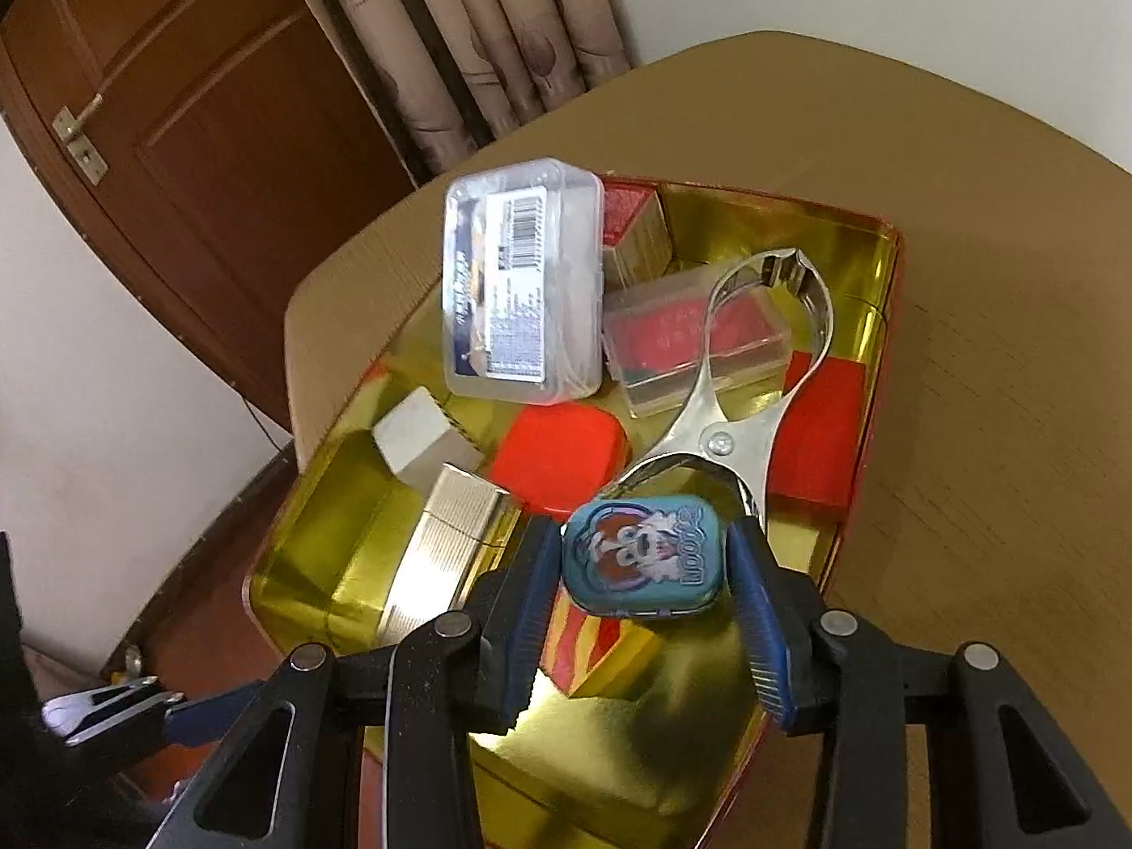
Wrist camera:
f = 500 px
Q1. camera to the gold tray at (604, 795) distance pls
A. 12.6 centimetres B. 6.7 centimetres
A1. A

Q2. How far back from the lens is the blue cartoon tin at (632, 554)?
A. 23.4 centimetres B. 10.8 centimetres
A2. B

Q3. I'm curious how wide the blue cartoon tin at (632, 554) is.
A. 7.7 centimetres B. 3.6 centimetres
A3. B

